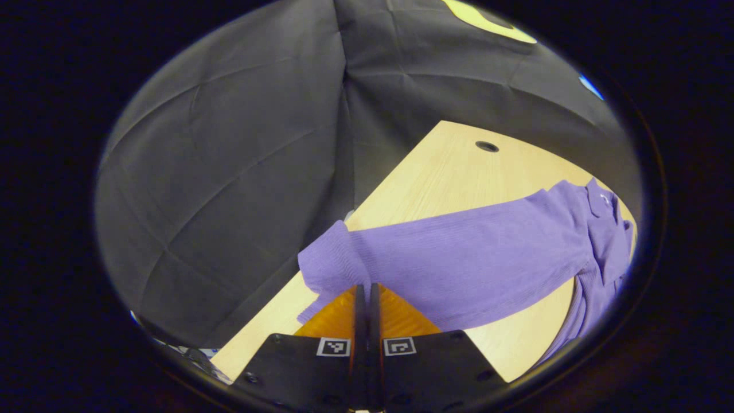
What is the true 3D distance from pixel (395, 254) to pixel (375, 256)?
2.1 cm.
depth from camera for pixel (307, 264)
17.4 cm.
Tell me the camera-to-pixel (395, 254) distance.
17.6 cm.
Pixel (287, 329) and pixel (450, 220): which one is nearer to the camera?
Pixel (287, 329).
